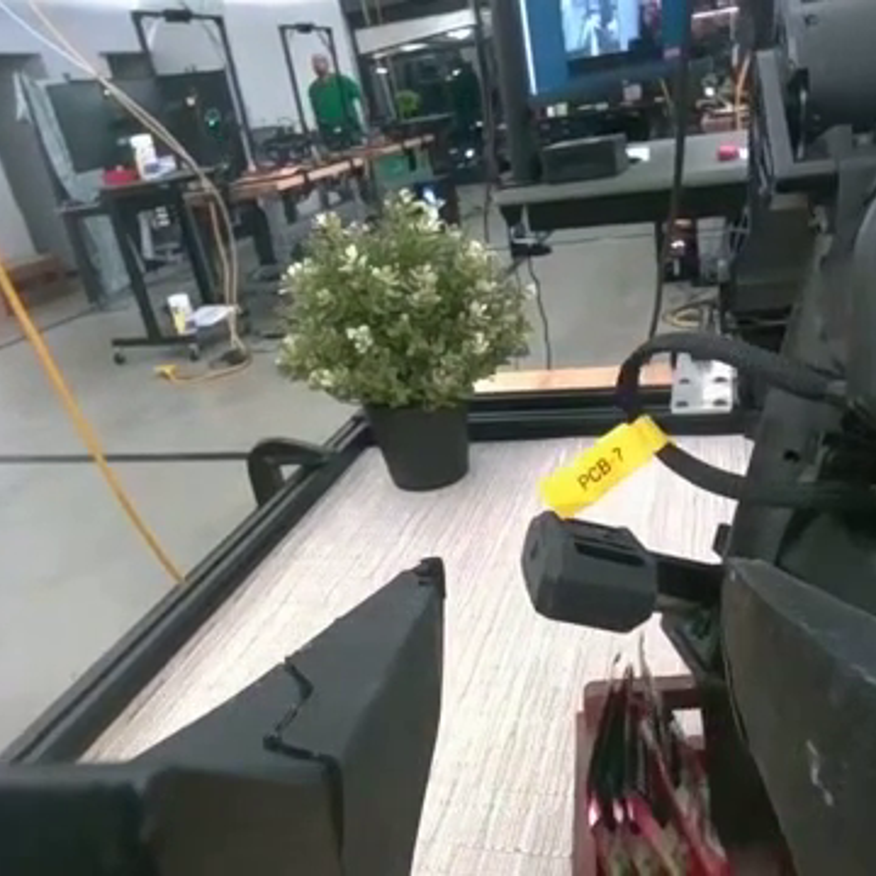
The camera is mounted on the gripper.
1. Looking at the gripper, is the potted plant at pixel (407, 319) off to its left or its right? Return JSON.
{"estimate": "left"}
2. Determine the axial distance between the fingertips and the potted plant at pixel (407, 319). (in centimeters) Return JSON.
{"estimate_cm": 43.2}
